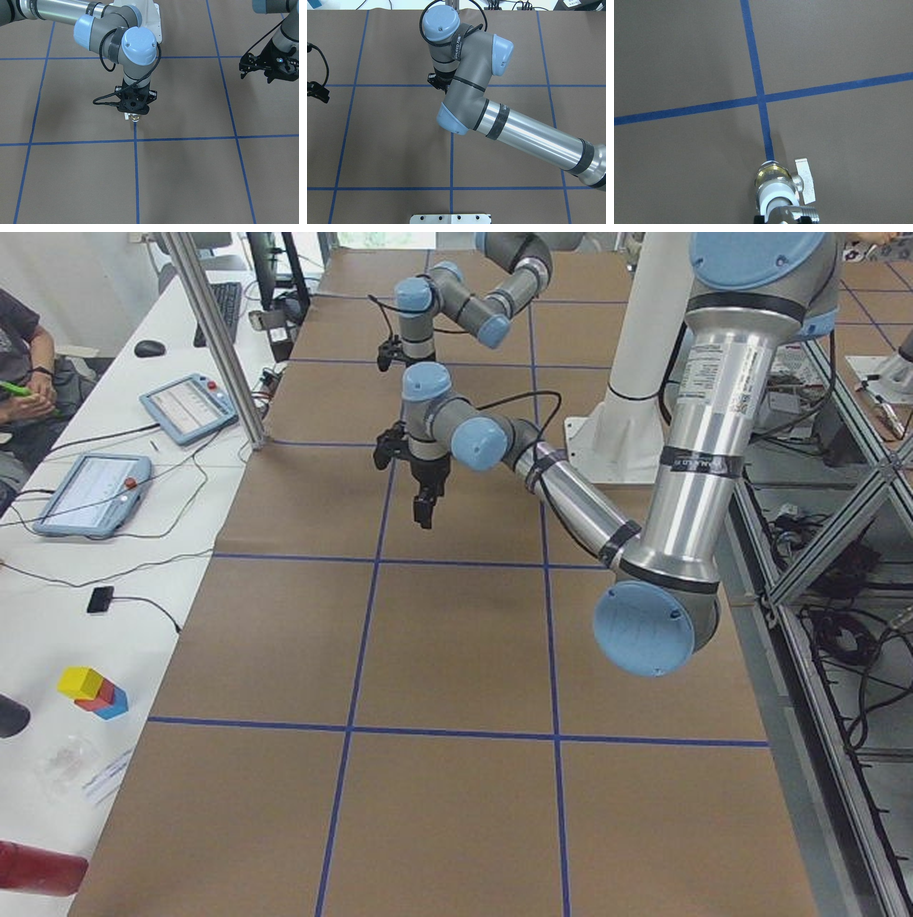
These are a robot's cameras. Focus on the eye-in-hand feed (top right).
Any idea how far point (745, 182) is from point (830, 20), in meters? 0.228 meters
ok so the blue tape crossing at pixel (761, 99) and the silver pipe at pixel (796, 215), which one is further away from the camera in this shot the blue tape crossing
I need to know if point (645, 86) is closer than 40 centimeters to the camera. yes
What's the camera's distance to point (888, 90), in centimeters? 27.3 centimeters
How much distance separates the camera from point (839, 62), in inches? 10.6 inches
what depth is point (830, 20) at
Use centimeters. 26.7 centimeters
